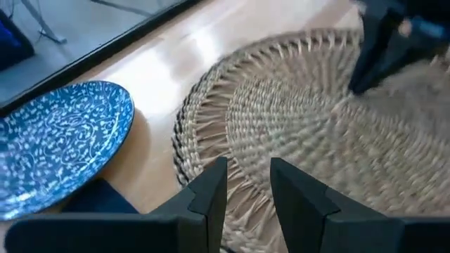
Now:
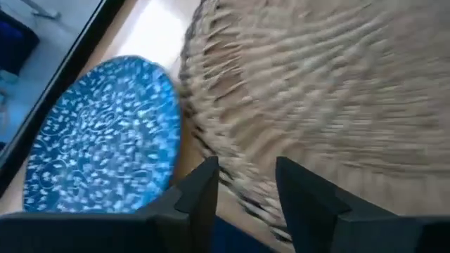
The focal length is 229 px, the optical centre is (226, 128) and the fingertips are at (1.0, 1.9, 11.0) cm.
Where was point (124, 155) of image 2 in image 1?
[75, 149]
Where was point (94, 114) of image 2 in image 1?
[64, 115]
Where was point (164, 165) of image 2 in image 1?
[103, 159]
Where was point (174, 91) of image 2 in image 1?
[131, 112]
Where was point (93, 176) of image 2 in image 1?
[40, 159]
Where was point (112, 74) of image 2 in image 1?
[92, 91]
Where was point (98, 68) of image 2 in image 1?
[83, 84]
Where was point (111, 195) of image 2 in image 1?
[49, 175]
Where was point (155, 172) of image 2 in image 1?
[94, 164]
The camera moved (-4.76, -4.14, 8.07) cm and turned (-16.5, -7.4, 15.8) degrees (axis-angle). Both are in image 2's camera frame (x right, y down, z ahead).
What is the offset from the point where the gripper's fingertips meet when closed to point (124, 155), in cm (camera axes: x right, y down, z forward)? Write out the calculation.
Same point in image 1: (75, 149)
Lens distortion: small
Without the rotation = (75, 149) rotated by (16.5, 7.4, -15.8) degrees = (117, 118)
Disparity in y = 118 − 155 = -37 px
Pixels from centre = 118 − 128 = -10 px
Depth = (focal length × move down − pixels from centre × move ahead) ÷ disparity = (229 × (-4.14) − (-10) × 8.07) ÷ (-37) = (-948.06 − (-80.7)) ÷ (-37) = -867.36 ÷ (-37) = 23.4 cm
Right of the camera = (x − centre x) × depth ÷ focal length = (124 − 226) × 23.4 ÷ 229 = -10.4 cm
Down from the camera = (y − centre y) × depth ÷ focal length = (155 − 128) × 23.4 ÷ 229 = 2.8 cm
Offset = (right, down, depth) − fingertips = (-10.4, 2.8, 23.4) − (1.0, 1.9, 11.0) = (-11.4, 0.9, 12.4) cm
Between the fingers? no
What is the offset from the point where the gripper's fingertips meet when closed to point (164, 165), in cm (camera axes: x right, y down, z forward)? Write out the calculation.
Same point in image 1: (103, 159)
Lens distortion: small
Without the rotation = (103, 159) rotated by (16.5, 7.4, -15.8) degrees = (143, 120)
Disparity in y = 120 − 165 = -45 px
Pixels from centre = 120 − 128 = -8 px
Depth = (focal length × move down − pixels from centre × move ahead) ÷ disparity = (229 × (-4.14) − (-8) × 8.07) ÷ (-45) = (-948.06 − (-64.56)) ÷ (-45) = -883.5 ÷ (-45) = 19.6 cm
Right of the camera = (x − centre x) × depth ÷ focal length = (164 − 226) × 19.6 ÷ 229 = -5.3 cm
Down from the camera = (y − centre y) × depth ÷ focal length = (165 − 128) × 19.6 ÷ 229 = 3.2 cm
Offset = (right, down, depth) − fingertips = (-5.3, 3.2, 19.6) − (1.0, 1.9, 11.0) = (-6.3, 1.3, 8.6) cm
Between the fingers? no
